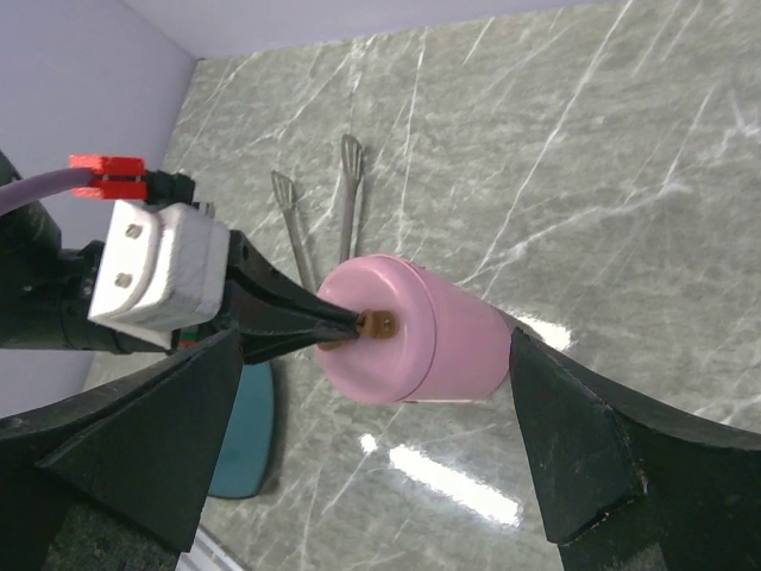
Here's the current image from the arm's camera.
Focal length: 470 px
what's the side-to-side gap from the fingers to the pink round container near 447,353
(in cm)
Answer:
From here, 4.6 cm to the right.
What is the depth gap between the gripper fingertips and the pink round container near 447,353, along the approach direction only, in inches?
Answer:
Roughly 3.6 in ahead of the tips.
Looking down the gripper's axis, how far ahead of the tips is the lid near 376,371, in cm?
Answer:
Something like 7.6 cm.
